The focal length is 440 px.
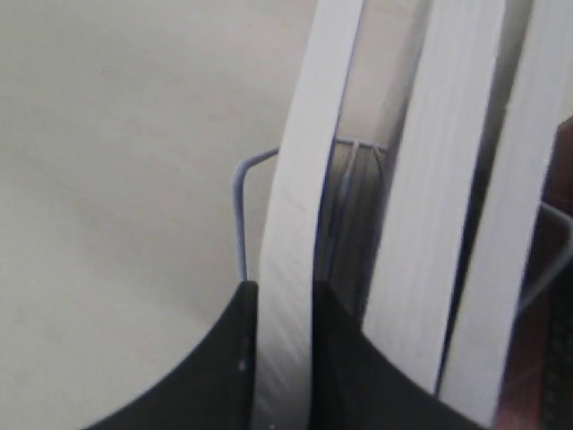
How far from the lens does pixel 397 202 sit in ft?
0.309

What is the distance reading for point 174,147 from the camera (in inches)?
13.64

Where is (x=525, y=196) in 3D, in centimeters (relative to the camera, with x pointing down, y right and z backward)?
(0.0, 5.1, -9.4)

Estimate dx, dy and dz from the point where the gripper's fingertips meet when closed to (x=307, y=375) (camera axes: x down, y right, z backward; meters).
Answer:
(0.003, 0.005, 0.033)

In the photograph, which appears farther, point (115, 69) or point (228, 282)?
point (115, 69)

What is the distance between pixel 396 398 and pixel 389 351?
2.0 centimetres

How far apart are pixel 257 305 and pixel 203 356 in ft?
0.073

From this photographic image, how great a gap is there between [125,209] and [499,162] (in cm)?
29.2

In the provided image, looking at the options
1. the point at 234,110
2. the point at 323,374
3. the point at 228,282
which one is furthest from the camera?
the point at 234,110

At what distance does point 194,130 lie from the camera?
0.349 m

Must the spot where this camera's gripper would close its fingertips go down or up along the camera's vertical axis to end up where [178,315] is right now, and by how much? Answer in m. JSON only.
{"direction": "down", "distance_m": 0.051}

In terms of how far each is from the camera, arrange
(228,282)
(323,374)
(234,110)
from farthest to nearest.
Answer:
(234,110) > (228,282) > (323,374)

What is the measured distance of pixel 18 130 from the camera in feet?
1.193

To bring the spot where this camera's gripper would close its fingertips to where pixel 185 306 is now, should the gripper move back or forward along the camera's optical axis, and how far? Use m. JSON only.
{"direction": "forward", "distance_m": 0.189}

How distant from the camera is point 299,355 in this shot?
3.47 inches

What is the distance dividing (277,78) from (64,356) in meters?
0.257

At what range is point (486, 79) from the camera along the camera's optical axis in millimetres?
100

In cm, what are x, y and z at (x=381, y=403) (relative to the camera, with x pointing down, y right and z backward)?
(3.1, 1.4, -6.6)

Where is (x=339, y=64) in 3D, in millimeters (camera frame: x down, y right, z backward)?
(-30, 12, -99)

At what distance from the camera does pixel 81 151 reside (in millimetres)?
353

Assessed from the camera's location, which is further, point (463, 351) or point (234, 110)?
point (234, 110)

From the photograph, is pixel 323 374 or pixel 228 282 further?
pixel 228 282

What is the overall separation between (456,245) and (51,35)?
0.411 metres

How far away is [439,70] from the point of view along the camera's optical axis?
10.2cm

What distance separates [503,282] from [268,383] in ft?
0.168

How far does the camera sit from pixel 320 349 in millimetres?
87

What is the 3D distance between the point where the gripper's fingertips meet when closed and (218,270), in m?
0.201
